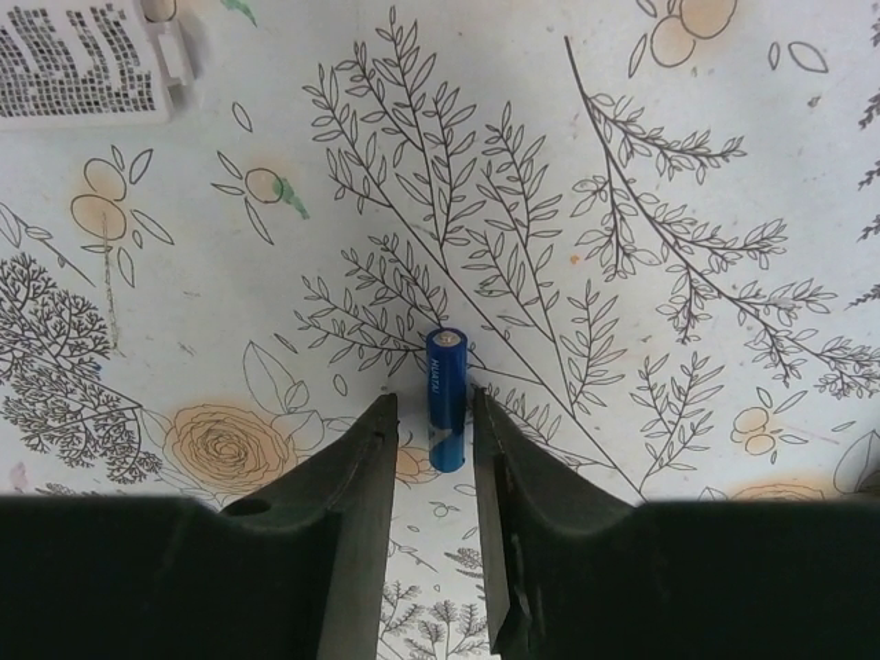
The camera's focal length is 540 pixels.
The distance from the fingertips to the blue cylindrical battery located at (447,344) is 2.5 centimetres.
